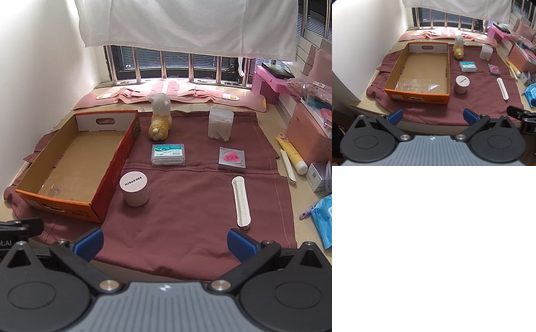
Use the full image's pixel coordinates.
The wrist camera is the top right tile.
Input: how much further is the pink compact seen at (494, 69) than the white lid seen at (461, 84) from the cam
Output: 8.8 cm
Input: Which one is deeper in the image, the plush toy seen at (458, 47) or the maroon cloth seen at (478, 102)?
Output: The plush toy
Input: Give me the range from the camera to the nail file seen at (502, 88).
Output: 36.3 cm
Input: Which is the more distant of the cotton-swab tub seen at (486, 52) and the spot at (356, 86)?
Output: The cotton-swab tub seen at (486, 52)
Input: Depth reading at the white wall seen at (363, 44)?
Output: 34.1 cm
